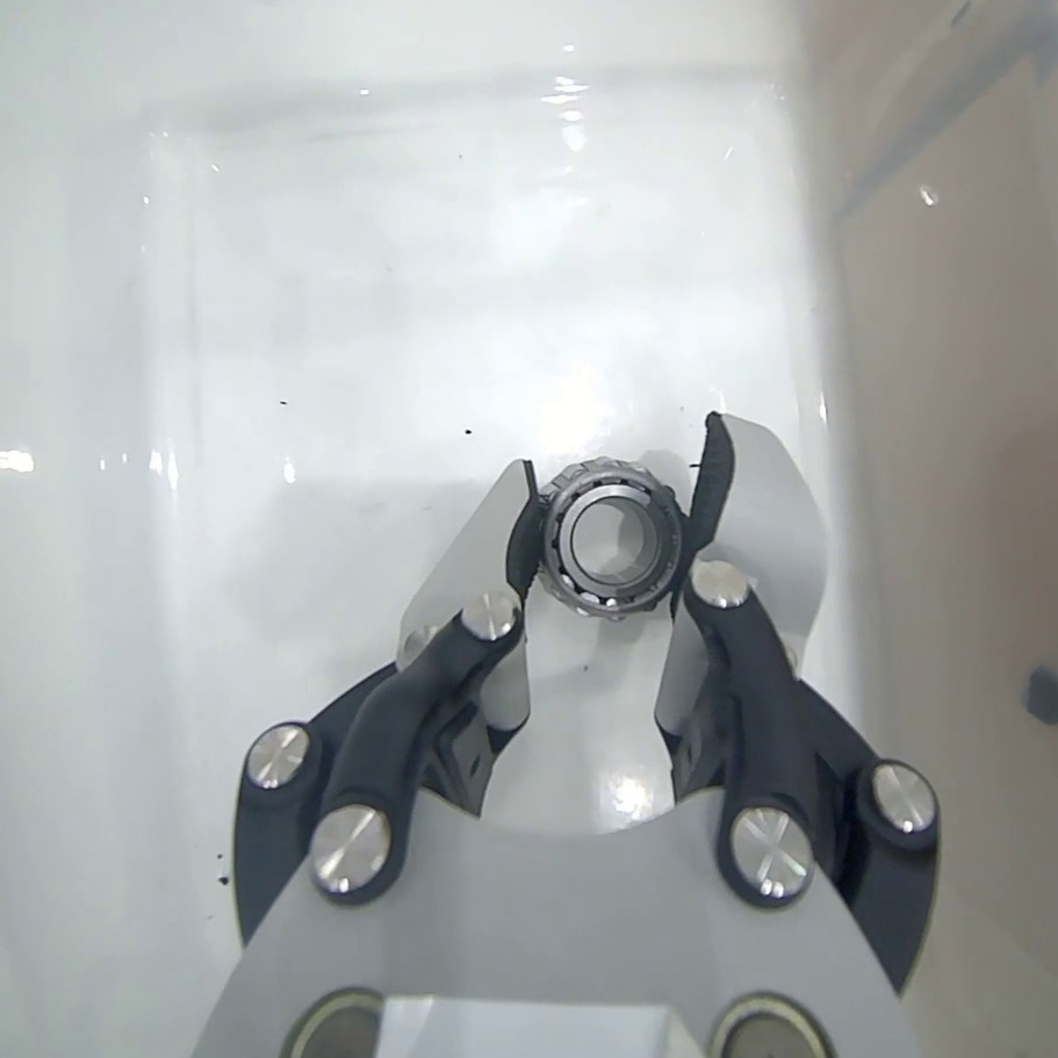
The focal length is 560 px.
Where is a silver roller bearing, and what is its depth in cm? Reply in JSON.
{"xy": [612, 526], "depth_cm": 12.9}
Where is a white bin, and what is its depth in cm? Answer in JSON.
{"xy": [266, 210], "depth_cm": 13.7}
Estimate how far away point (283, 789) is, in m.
0.067
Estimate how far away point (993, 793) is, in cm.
10.3
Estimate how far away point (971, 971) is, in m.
0.110
